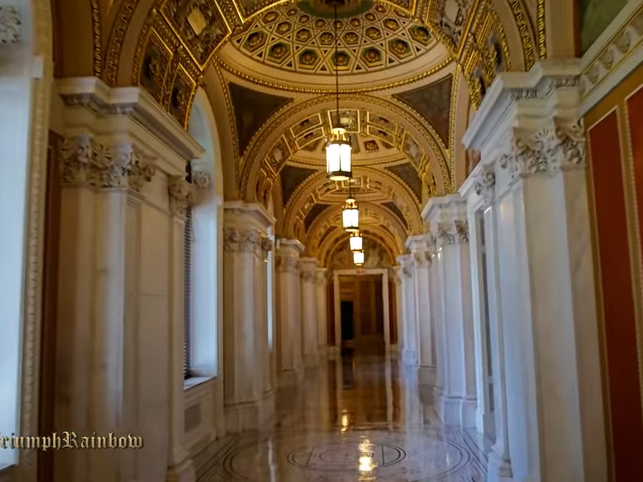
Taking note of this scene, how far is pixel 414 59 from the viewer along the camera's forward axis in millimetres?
11223

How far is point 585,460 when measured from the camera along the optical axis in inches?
195

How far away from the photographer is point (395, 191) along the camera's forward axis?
18.3 m

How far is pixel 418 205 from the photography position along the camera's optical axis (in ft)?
57.8

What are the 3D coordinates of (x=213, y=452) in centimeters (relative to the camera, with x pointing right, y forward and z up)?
(-166, 907, -327)

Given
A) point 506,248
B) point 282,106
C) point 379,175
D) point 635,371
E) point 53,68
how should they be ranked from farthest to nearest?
point 379,175, point 282,106, point 506,248, point 53,68, point 635,371

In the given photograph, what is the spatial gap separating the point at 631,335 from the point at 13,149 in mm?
4996

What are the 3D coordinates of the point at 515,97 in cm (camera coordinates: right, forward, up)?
(190, 558, 141)

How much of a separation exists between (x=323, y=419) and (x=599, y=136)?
337 inches

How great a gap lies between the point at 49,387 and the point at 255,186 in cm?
718

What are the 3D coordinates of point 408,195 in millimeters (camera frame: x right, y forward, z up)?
(2707, 17943, 1409)

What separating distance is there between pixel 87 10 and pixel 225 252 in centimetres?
615

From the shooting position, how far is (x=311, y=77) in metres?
12.0

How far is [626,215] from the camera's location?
4330 millimetres

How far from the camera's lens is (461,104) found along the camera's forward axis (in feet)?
34.9

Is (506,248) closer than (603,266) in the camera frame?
No

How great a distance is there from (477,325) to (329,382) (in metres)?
10.1

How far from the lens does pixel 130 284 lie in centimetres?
575

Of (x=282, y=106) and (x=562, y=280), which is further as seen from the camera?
(x=282, y=106)

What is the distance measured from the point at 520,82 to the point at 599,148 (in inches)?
42.8

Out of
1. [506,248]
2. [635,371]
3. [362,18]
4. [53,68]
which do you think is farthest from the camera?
[362,18]

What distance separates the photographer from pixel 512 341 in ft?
19.5

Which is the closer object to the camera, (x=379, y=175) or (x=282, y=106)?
(x=282, y=106)
